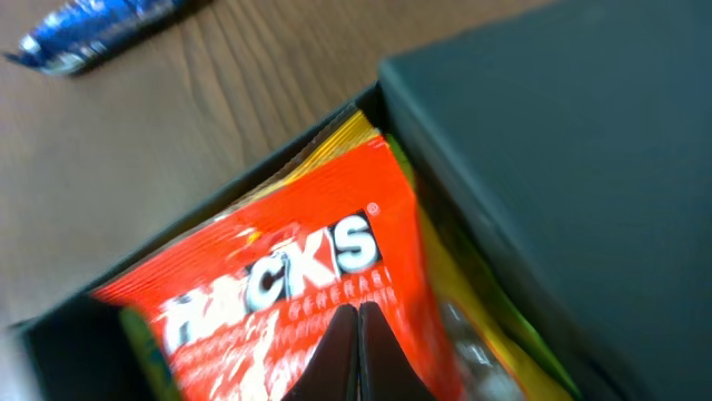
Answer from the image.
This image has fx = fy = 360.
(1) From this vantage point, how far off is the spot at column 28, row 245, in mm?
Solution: 250mm
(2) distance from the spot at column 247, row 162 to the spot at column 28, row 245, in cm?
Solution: 17.1cm
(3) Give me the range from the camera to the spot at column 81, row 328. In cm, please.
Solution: 16.5cm
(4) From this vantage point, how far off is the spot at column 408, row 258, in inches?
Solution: 4.7in
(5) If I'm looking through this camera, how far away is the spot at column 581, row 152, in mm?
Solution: 138mm
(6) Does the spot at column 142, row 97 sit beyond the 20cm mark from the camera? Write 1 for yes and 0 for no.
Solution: 1
